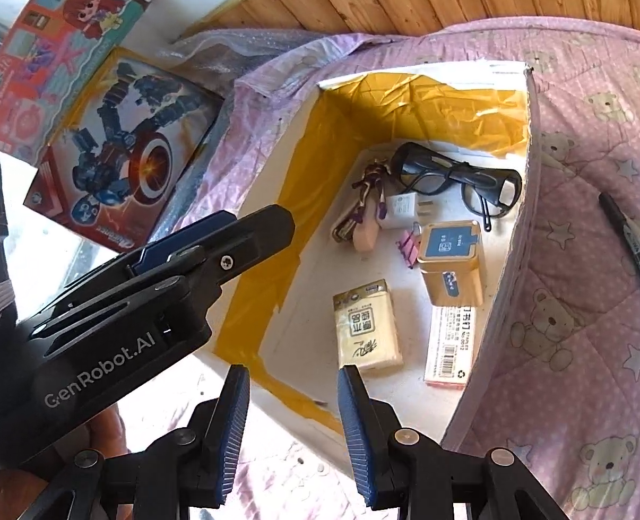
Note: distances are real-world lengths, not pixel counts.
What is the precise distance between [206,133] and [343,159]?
0.471m

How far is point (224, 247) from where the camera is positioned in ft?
0.363

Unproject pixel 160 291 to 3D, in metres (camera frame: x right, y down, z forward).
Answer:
(-0.039, 0.007, 0.073)

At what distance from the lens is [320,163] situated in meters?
0.354

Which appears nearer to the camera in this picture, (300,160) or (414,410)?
(414,410)

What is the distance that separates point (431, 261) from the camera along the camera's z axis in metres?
0.231

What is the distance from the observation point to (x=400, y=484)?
0.211ft

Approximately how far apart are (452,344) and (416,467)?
19.1 centimetres

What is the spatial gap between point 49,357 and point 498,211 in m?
0.324

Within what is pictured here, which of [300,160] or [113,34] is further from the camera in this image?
[113,34]

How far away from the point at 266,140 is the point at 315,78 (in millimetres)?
161

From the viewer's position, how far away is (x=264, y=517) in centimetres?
25.2

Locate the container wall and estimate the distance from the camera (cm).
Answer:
(518, 235), 14.5 cm

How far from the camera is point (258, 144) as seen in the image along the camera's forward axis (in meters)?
0.555

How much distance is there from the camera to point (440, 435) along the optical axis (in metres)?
0.220

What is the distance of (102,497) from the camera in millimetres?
51

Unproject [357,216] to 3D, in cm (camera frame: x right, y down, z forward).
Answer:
(3.8, -4.4, 32.7)

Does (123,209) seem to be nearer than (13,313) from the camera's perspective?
No
